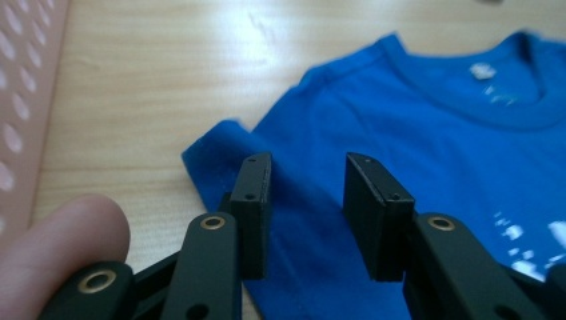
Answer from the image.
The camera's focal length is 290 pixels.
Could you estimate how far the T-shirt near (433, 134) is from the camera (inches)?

6.4

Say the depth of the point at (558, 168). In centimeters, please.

16.5

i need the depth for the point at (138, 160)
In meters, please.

0.127

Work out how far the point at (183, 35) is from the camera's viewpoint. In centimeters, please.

17.9

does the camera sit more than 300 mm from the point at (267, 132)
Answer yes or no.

No

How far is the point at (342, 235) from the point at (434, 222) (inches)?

1.5

